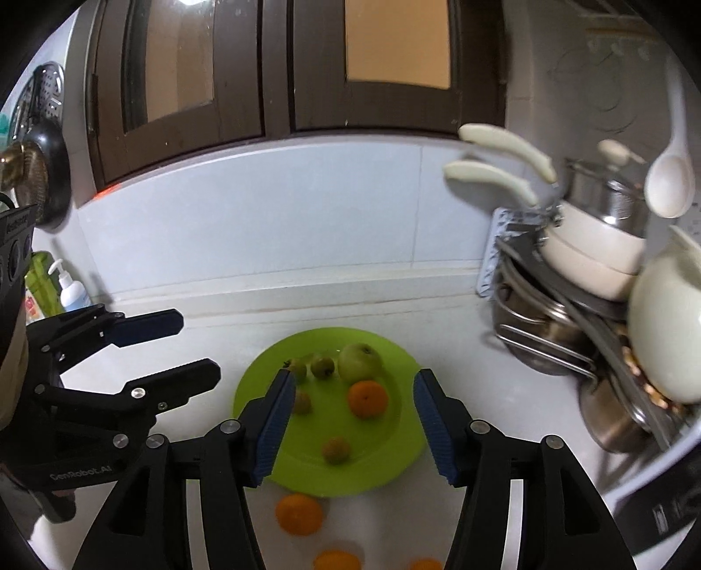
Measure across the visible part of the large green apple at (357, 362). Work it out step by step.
True size: about 5.1 cm
Endpoints: (337, 367), (381, 357)
Size in the image = sqrt((381 - 337)^2 + (367 - 357)^2) = 45 px
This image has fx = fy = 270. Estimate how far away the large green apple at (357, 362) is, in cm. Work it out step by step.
Distance = focal length * true size / size in the image = 270 * 5.1 / 45 = 30.6 cm
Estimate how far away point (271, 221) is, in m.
0.35
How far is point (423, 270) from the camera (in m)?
0.43
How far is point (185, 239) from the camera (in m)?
0.34
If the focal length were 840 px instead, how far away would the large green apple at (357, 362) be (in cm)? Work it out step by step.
Distance = focal length * true size / size in the image = 840 * 5.1 / 45 = 95.2 cm
